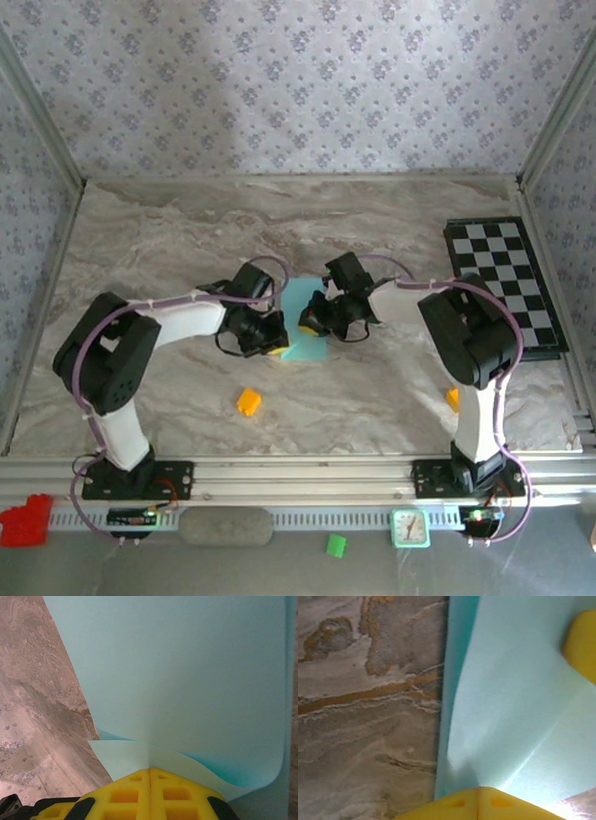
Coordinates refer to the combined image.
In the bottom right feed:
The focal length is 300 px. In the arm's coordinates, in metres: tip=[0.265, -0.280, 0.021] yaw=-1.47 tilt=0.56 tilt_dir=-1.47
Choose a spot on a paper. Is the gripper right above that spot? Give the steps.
Paper: at (529, 707)
Spot straight below the gripper: (464, 792)
Gap right in the picture ~ 0.023 m
Gap up in the picture ~ 0.025 m
Picture right, in the arm's axes = (cos(yaw), sin(yaw)) = (cos(-1.47), sin(-1.47)) = (0.101, -0.995)
Picture up, in the arm's axes = (-sin(yaw), cos(yaw)) = (0.995, 0.101)
Move = gap right * picture right + gap up * picture up = 0.023 * (0.101, -0.995) + 0.025 * (0.995, 0.101) = (0.027, -0.020) m
New position = tip + move = (0.265, -0.280) + (0.027, -0.020) = (0.292, -0.300) m
Length of the move = sqrt(0.027**2 + (-0.020)**2) = 0.034 m
Lined up (within 0.02 m)? 0.034 >= 0.02, so no
